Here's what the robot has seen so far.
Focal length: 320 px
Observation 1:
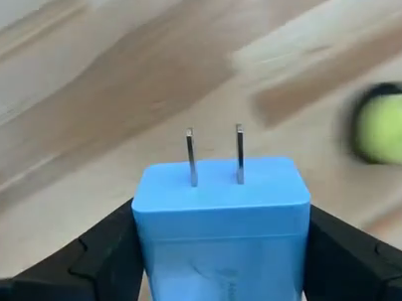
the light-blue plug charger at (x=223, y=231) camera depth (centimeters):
8.2
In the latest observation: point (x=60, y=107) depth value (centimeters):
14.4
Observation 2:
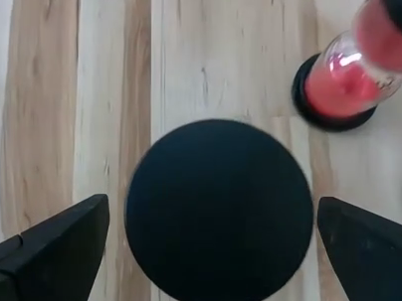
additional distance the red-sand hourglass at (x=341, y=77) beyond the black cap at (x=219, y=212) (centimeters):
7.0
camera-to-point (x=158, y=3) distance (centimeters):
19.7
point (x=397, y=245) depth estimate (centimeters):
7.4
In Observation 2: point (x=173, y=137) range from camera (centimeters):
8.0
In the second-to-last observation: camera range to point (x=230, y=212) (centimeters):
7.9
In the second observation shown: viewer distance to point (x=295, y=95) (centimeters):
18.4
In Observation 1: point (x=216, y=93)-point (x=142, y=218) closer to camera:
point (x=142, y=218)
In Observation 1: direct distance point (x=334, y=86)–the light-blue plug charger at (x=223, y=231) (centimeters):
12.4
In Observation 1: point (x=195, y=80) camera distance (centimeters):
15.5
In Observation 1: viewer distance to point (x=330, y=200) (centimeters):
19.5
